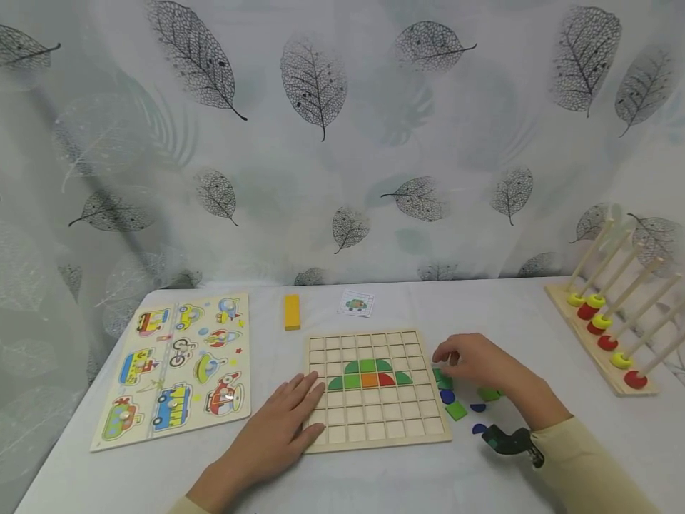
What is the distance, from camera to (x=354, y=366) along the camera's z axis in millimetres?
594

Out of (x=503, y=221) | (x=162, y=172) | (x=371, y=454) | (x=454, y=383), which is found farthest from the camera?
(x=503, y=221)

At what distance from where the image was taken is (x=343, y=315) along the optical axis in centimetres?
69.4

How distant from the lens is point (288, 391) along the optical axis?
21.78 inches

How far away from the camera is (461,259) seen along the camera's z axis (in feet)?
2.455

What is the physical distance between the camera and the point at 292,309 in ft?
2.313

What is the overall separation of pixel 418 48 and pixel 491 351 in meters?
0.502

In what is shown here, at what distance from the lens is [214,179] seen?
62.9cm

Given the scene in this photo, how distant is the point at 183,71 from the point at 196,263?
400mm

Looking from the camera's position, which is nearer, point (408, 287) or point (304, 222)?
point (304, 222)

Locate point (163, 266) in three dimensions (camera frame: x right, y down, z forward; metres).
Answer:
(-0.383, 0.023, 0.745)

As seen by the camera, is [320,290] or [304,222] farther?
[320,290]

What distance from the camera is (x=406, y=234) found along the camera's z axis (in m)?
0.699

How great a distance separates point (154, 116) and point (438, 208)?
519 millimetres

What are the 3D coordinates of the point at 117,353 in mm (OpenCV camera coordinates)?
(-412, 197, 642)

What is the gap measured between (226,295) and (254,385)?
0.251m

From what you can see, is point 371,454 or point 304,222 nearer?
point 371,454

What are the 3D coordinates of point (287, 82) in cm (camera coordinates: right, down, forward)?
(-8.2, -28.9, 50.8)

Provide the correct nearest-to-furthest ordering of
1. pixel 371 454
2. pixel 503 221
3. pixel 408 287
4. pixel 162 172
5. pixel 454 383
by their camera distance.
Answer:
1. pixel 371 454
2. pixel 454 383
3. pixel 162 172
4. pixel 503 221
5. pixel 408 287

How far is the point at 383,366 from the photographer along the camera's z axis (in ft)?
1.932

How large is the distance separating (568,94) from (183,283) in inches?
32.96

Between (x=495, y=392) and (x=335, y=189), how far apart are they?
18.70 inches

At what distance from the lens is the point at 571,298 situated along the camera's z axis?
2.244ft
